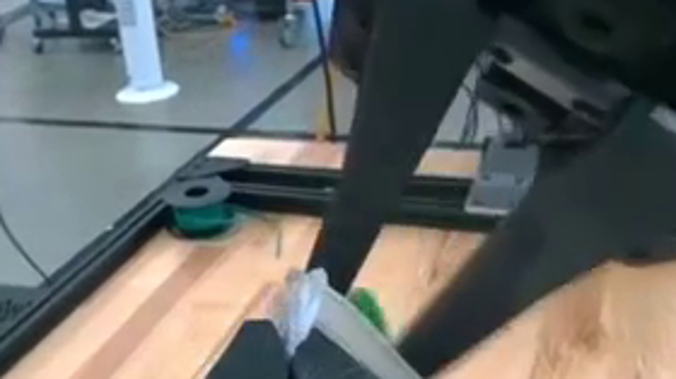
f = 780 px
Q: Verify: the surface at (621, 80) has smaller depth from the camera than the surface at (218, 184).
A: Yes
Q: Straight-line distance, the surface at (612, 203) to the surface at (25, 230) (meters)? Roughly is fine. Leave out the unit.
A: 2.5
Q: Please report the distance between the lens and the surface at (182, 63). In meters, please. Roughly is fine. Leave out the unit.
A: 4.1
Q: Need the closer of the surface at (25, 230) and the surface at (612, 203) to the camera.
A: surface at (612, 203)
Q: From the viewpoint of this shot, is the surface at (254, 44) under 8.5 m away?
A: Yes
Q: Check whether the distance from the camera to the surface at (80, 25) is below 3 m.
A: No
